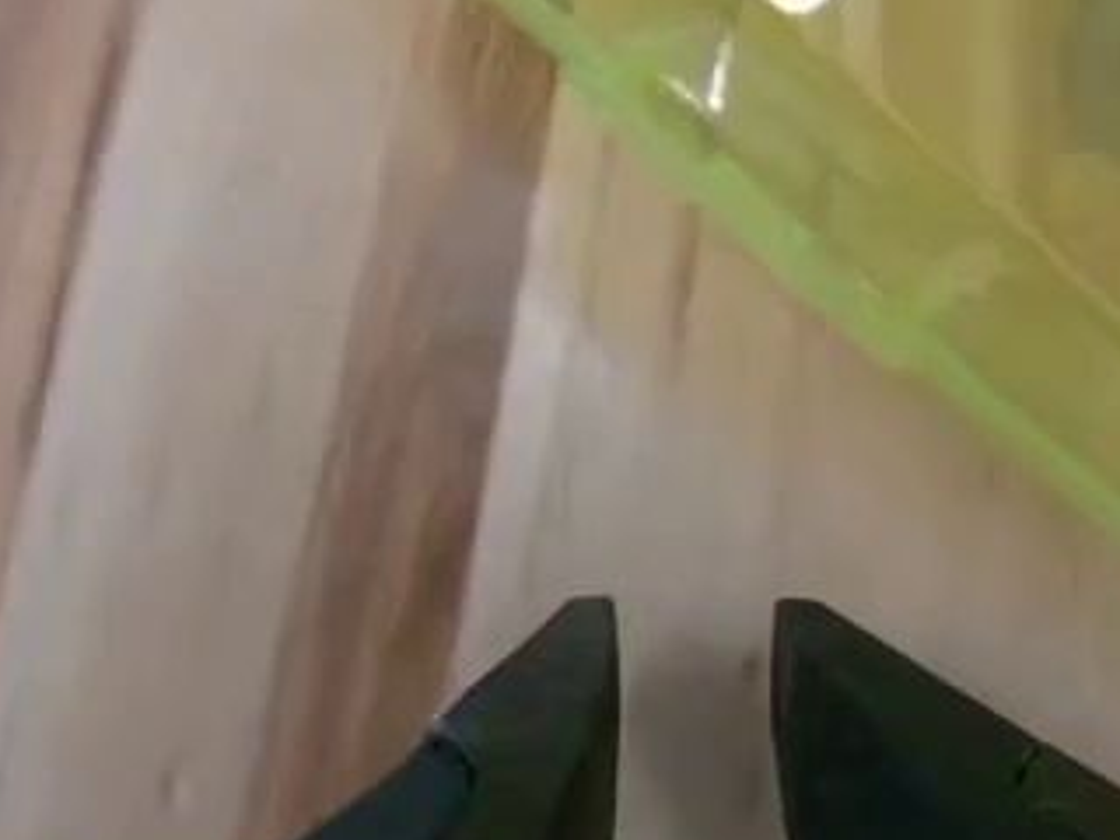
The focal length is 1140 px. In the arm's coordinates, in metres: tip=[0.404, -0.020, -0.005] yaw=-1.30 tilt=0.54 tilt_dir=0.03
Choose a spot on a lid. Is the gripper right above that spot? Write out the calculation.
Lid: at (1020, 236)
Where the gripper would land: (701, 656)
Offset right in the image ≈ 0.037 m
Offset up in the image ≈ 0.046 m
Image right, in the arm's axes = (cos(yaw), sin(yaw)) = (cos(-1.30), sin(-1.30)) = (0.267, -0.964)
Image up, in the arm's axes = (-sin(yaw), cos(yaw)) = (0.964, 0.267)
Move = offset right * image right + offset up * image up = 0.037 * (0.267, -0.964) + 0.046 * (0.964, 0.267) = (0.054, -0.023) m
Goal = tip + move = (0.404, -0.020) + (0.054, -0.023) = (0.458, -0.043) m
Distance to move = sqrt(0.054^2 + (-0.023)^2) = 0.059 m
Lined up (within 0.02 m)? 0.059 >= 0.02, so no
